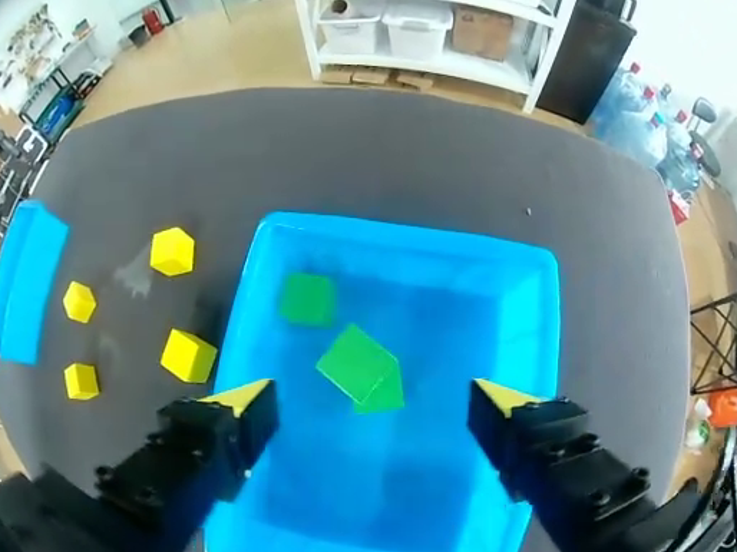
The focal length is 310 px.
- 3D distance between the surface at 300,46 and the surface at 270,276: 208.4 cm
- estimated depth of the surface at 300,46: 154.5 cm
- lens-to-surface at 532,225 distance: 22.5 cm
